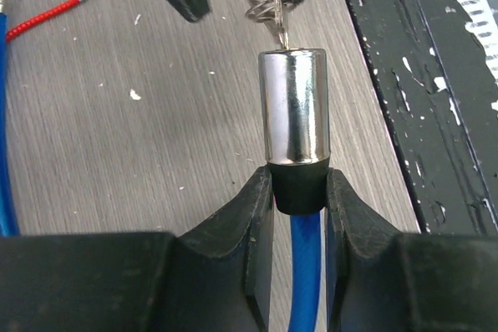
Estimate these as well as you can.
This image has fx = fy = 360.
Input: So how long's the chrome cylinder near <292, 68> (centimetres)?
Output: My estimate is 3.9 cm.
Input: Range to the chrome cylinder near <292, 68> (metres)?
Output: 0.119 m.
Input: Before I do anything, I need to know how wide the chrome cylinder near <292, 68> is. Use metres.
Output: roughly 0.023 m
